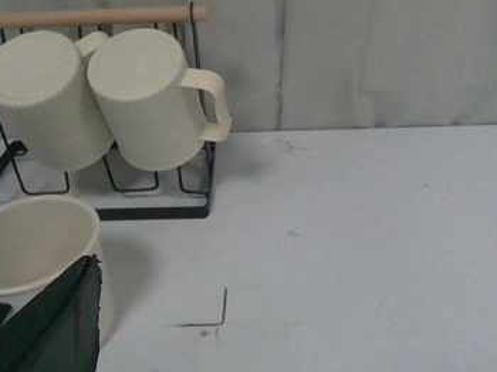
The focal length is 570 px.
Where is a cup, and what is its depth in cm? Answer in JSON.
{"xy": [36, 83], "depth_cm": 41.9}
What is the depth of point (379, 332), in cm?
40.2
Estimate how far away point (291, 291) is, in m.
0.44
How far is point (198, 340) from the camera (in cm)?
40.0
